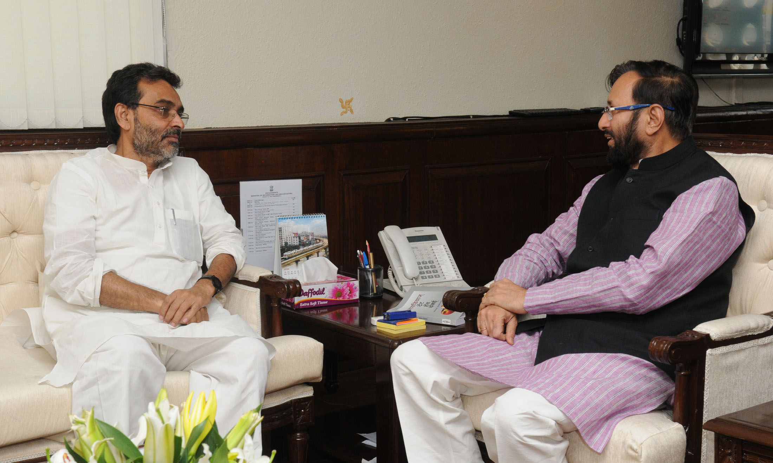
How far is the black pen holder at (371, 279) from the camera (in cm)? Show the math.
Edges: (375, 265), (375, 298)
True size across the view ≈ 12.3 cm
Size in the image = 298 - 265 = 33 px
Focal length ≈ 760 px
Distance from the camera = focal length · true size / size in the image = 760 · 12.3 / 33 = 283.3 cm
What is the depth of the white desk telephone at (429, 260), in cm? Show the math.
Edges: (378, 232), (469, 286)
True size across the view ≈ 39.6 cm
Size in the image = √((469 - 378)² + (286 - 232)²) = 106 px
Distance from the camera = focal length · true size / size in the image = 760 · 39.6 / 106 = 283.9 cm
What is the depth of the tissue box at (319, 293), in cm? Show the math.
Edges: (282, 299), (358, 289)
True size across the view ≈ 28.1 cm
Size in the image = √((358 - 282)² + (299 - 289)²) = 77 px
Distance from the camera = focal length · true size / size in the image = 760 · 28.1 / 77 = 277.4 cm
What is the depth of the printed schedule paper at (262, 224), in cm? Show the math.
Edges: (270, 180), (270, 270)
True size across the view ≈ 37.2 cm
Size in the image = 270 - 180 = 90 px
Distance from the camera = focal length · true size / size in the image = 760 · 37.2 / 90 = 314.1 cm
